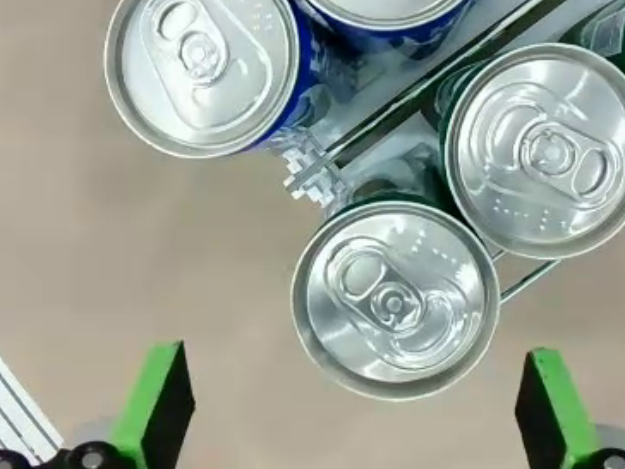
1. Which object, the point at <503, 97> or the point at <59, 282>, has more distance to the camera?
The point at <59, 282>.
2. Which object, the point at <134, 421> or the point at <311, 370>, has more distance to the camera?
The point at <311, 370>.
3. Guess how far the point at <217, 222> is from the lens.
30.3 cm.
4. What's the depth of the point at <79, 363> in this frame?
33.4 cm.
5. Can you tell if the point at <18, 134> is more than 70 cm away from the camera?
No.
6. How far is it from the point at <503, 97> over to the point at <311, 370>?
20.6 cm.
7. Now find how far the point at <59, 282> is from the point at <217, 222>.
10.3 cm.
